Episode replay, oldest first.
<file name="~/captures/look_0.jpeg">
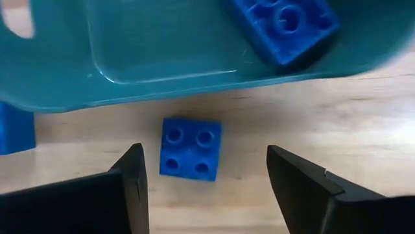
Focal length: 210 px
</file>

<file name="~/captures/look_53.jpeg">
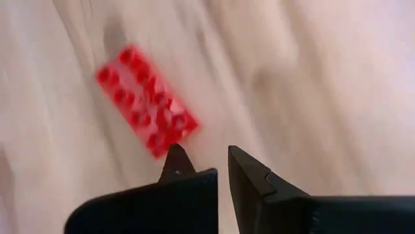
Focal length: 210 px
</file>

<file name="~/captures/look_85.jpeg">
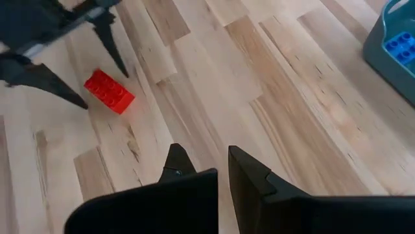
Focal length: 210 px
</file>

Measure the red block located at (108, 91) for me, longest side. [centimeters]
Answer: 6.4
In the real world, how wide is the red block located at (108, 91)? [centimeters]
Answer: 3.2
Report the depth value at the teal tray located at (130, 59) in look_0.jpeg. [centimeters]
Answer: 13.4
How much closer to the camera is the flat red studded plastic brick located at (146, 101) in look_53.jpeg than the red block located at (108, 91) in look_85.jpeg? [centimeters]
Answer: 13.8
